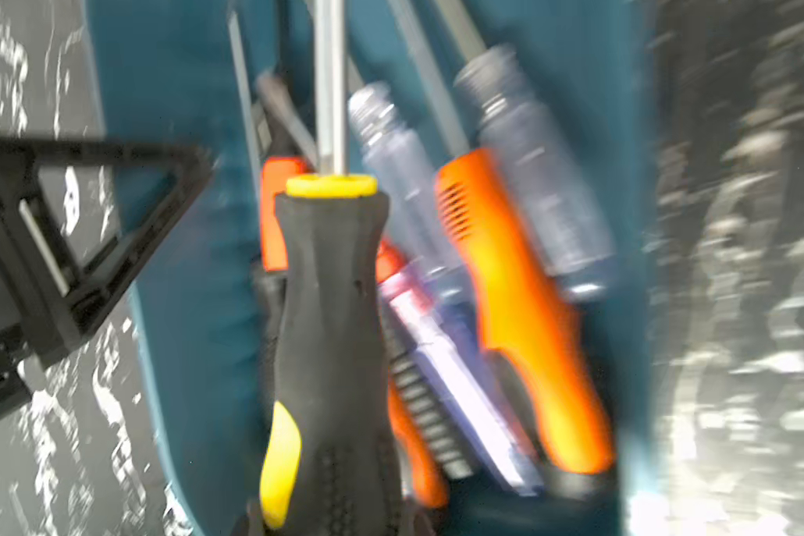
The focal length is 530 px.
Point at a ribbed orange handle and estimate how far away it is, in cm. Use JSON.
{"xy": [525, 321], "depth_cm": 15.7}
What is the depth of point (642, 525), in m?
0.12
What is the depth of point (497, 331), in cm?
16.1
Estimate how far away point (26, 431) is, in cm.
39.5
